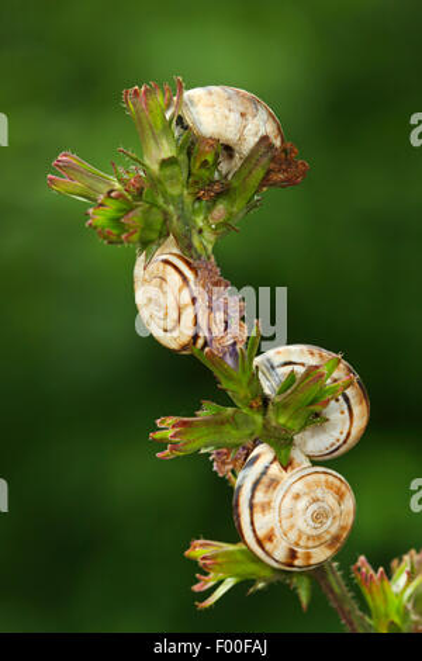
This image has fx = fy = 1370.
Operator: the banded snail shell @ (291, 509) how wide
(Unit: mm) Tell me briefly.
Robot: About 15 mm.
